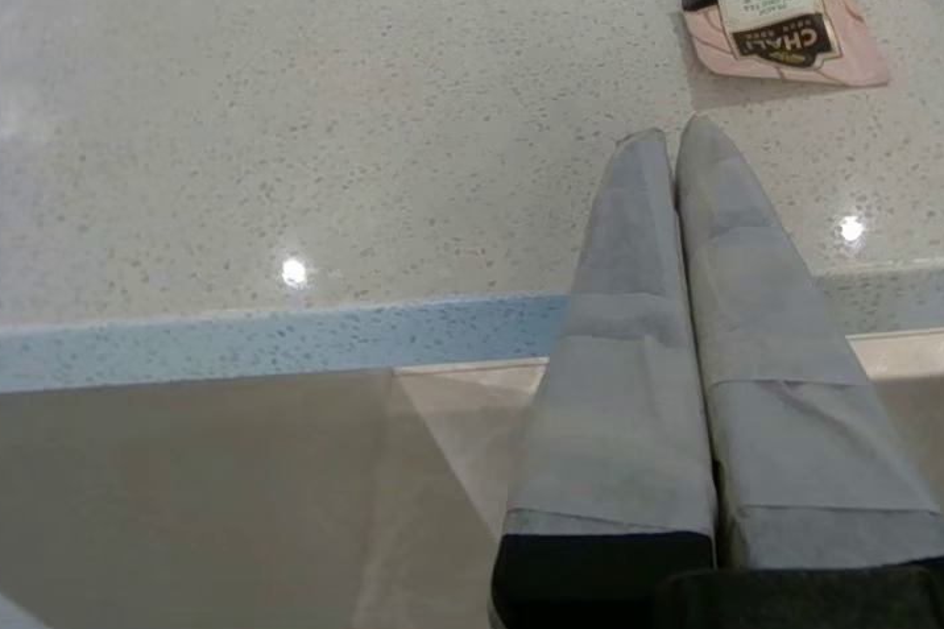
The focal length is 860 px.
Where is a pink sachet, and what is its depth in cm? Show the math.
Position in the image: (777, 25)
Endpoints: (691, 37), (866, 21)
Span in the image = √((866 - 691)² + (37 - 21)²) = 176 px
Actual span ≈ 8.8 cm
Distance = focal length · actual span / span in the image = 860 · 8.8 / 176 = 43.0 cm
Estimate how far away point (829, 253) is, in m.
0.33
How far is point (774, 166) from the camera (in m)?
0.36
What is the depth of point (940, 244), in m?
0.33
